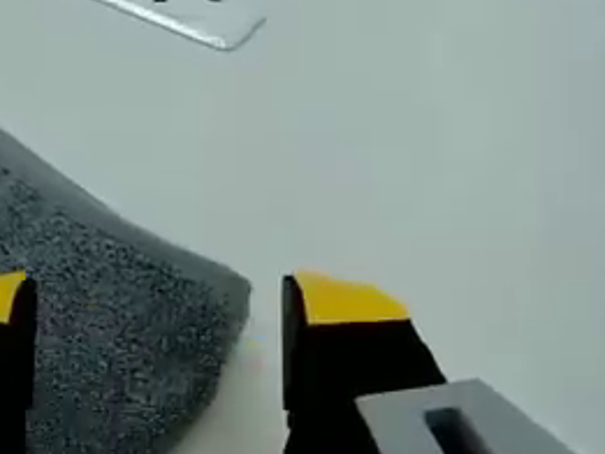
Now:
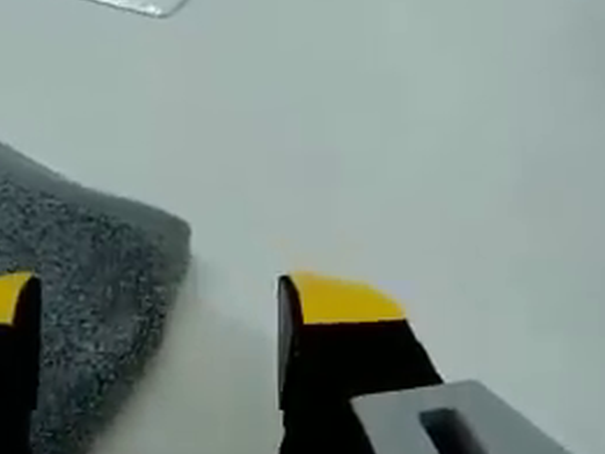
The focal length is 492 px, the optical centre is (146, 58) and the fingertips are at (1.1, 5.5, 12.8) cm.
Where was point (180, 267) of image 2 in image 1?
[238, 325]
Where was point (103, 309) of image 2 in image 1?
[156, 360]
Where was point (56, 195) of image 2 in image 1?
[115, 236]
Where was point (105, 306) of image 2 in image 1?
[159, 358]
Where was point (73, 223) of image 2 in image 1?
[131, 269]
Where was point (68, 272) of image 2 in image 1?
[122, 319]
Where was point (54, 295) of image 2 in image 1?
[104, 340]
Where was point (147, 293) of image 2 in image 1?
[207, 351]
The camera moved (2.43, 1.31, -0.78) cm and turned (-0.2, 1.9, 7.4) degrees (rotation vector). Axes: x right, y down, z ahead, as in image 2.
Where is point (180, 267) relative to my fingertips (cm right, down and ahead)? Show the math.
Same point in image 1: (238, 325)
Lens distortion: too large to triangulate
Depth: about 14.4 cm
Right of the camera: about 1.1 cm
Down from the camera: about 6.6 cm
From the fingertips = (right, down, depth) - fingertips = (1.1, 6.6, 14.4) - (1.1, 5.5, 12.8) = (0.0, 1.1, 1.6) cm
Would closing now pinch that exact spot? no
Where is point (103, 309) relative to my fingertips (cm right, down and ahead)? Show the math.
Same point in image 1: (156, 360)
Lens distortion: too large to triangulate
Depth: about 13.4 cm
Right of the camera: about -1.3 cm
Down from the camera: about 7.6 cm
From the fingertips = (right, down, depth) - fingertips = (-1.3, 7.6, 13.4) - (1.1, 5.5, 12.8) = (-2.4, 2.1, 0.6) cm
Would closing now pinch that exact spot? no
